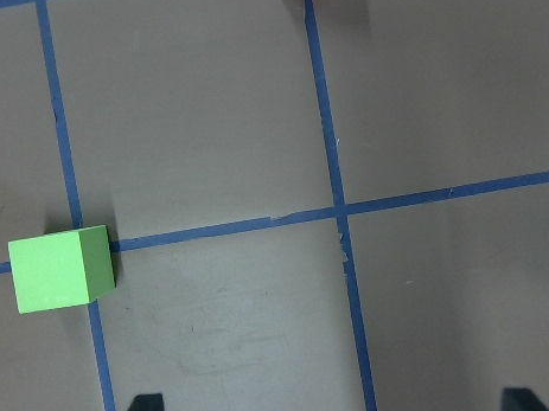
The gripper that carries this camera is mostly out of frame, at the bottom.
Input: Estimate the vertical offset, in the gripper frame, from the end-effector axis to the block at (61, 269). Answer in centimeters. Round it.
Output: Go 3 centimeters down.
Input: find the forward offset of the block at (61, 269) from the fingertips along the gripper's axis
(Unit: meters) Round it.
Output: 0.29 meters.
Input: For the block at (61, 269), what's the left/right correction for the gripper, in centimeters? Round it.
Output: Estimate: 20 centimeters to the left.
